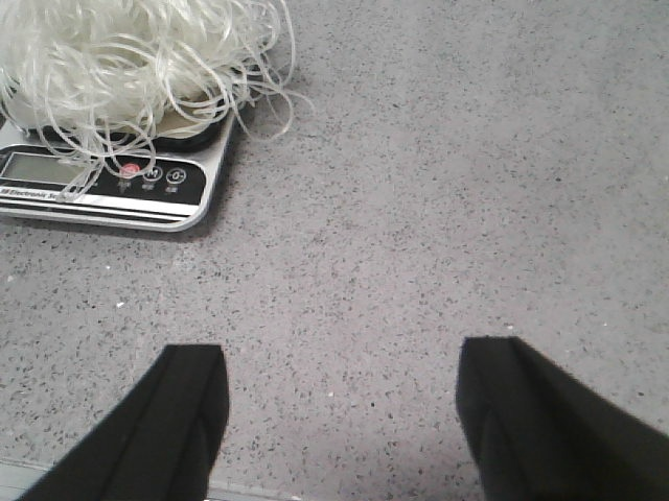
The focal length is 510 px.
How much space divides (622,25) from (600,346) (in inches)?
12.30

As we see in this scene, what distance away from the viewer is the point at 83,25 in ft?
0.962

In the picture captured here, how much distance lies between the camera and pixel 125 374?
10.73 inches

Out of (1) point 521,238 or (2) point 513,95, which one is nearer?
(1) point 521,238

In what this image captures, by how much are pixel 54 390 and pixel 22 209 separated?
4.43 inches

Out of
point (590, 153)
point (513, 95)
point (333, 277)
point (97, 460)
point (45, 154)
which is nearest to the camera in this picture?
point (97, 460)

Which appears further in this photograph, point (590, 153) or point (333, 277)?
point (590, 153)

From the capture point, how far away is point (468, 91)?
39.9cm

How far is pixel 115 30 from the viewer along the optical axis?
29.4 centimetres

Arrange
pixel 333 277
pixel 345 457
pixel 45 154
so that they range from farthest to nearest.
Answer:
1. pixel 45 154
2. pixel 333 277
3. pixel 345 457

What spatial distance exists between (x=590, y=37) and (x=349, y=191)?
0.268 meters

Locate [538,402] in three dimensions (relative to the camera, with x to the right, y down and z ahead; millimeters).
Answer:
(34, 27, 86)

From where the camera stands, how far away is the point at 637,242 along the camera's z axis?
12.73 inches

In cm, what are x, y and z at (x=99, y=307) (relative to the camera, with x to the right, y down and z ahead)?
(-13.1, 3.9, 29.3)

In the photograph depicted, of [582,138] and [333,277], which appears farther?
[582,138]

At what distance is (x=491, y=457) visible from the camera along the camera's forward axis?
0.284ft

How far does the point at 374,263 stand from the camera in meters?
0.312

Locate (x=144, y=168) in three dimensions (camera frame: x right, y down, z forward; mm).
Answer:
(-116, -43, 321)

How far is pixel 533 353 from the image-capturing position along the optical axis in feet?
0.321

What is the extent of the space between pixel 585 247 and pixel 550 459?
0.911ft

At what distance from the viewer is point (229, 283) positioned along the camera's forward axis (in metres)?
0.303

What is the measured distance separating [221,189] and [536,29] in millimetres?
306

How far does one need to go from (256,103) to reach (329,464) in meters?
0.257
